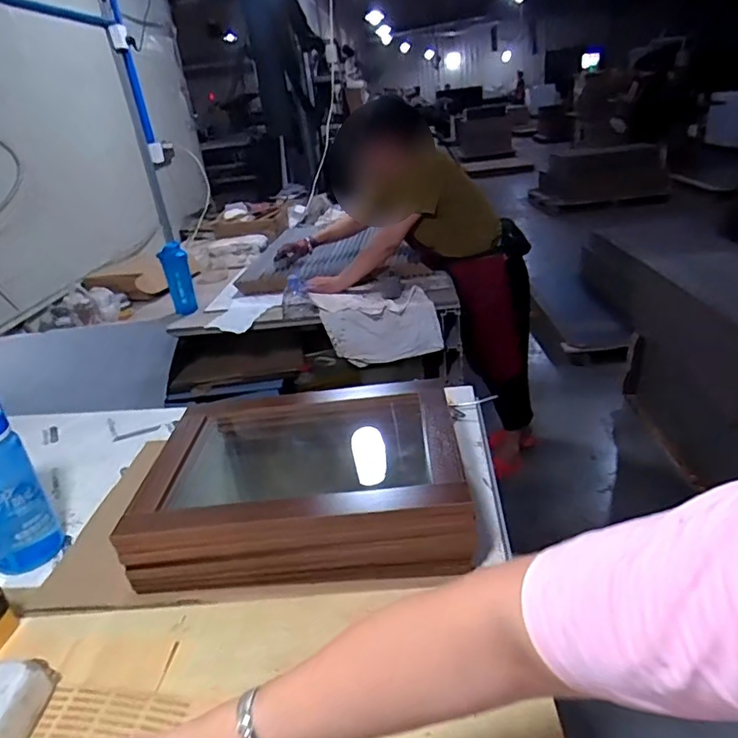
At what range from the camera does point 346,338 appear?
176.2 centimetres

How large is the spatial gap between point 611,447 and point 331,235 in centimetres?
153.5

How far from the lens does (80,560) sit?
889 mm

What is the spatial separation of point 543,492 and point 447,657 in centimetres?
209.0

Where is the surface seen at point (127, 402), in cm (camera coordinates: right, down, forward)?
(-75.8, 10.4, 172.4)

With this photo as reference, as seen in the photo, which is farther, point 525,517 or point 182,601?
point 525,517

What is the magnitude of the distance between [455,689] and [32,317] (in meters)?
1.984

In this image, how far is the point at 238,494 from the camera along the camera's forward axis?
100.8cm

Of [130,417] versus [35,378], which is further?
[35,378]

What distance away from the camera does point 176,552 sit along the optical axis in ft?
2.408

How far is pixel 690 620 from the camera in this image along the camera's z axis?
227 mm

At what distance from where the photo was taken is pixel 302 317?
1.799m

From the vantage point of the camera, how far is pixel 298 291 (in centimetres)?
178.8

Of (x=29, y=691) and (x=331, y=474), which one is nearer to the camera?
(x=29, y=691)

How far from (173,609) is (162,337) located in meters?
1.186

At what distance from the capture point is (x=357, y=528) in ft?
2.369

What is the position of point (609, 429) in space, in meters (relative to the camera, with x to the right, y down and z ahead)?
(1.127, 0.281, 2.570)

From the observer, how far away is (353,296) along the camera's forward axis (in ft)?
5.963

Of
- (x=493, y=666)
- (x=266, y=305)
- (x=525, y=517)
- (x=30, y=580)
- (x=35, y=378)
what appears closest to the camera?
(x=493, y=666)

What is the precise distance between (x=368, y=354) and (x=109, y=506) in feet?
3.158

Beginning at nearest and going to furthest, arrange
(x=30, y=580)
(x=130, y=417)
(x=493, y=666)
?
(x=493, y=666)
(x=30, y=580)
(x=130, y=417)

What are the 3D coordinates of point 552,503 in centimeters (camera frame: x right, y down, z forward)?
(76.5, 56.1, 229.1)

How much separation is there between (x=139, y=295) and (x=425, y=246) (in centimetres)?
110.7
